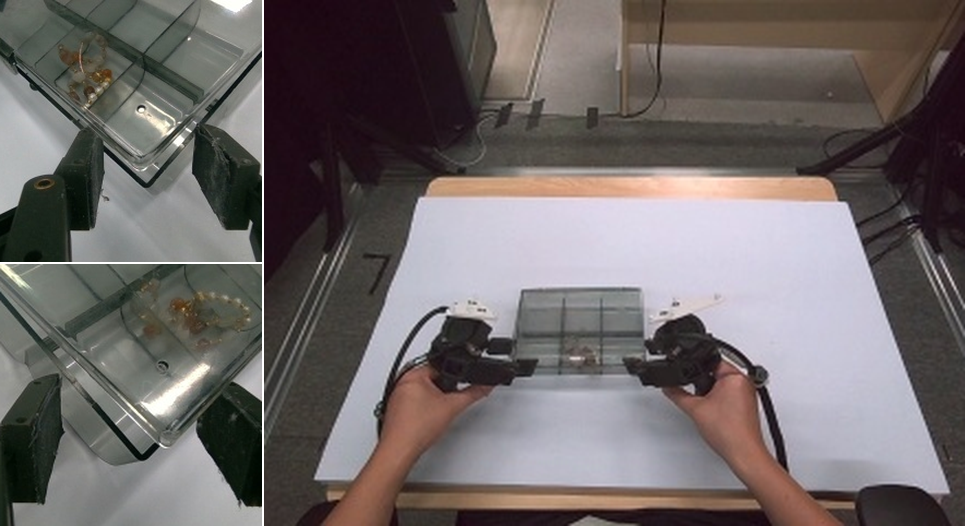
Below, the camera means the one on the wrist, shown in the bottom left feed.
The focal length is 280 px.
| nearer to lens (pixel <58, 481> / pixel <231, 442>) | Pixel <231, 442> |
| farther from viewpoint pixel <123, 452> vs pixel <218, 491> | Pixel <218, 491> |
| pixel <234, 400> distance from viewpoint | 3 inches |
